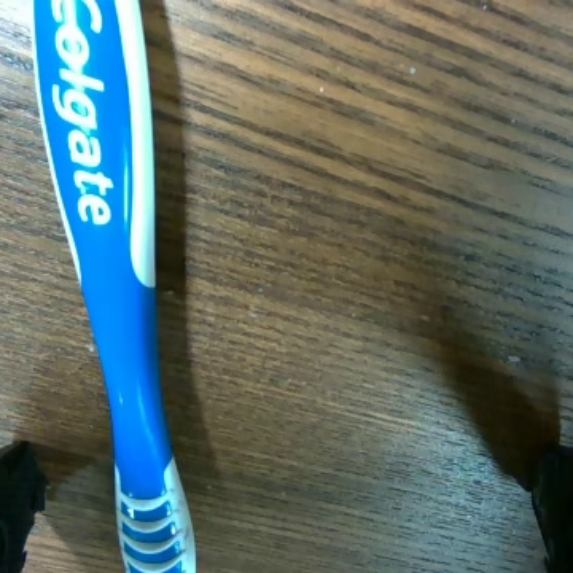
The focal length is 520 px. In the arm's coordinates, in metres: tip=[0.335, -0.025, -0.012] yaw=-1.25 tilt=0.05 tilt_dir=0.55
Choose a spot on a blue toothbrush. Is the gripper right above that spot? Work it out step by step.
Blue toothbrush: at (121, 319)
Going straight down, the gripper lands at: (283, 464)
Error right in the image ≈ -0.022 m
Error up in the image ≈ 0.037 m
Image right, in the arm's axes = (cos(yaw), sin(yaw)) = (cos(-1.25), sin(-1.25)) = (0.315, -0.949)
Image up, in the arm's axes = (-sin(yaw), cos(yaw)) = (0.949, 0.315)
Move = error right · image right + error up · image up = -0.022 · (0.315, -0.949) + 0.037 · (0.949, 0.315) = (0.028, 0.033) m
New position = tip + move = (0.335, -0.025) + (0.028, 0.033) = (0.363, 0.008) m
Distance to move = √(0.028² + 0.033²) = 0.043 m
Lined up (within 0.02 m)? 0.043 ≥ 0.02, so no
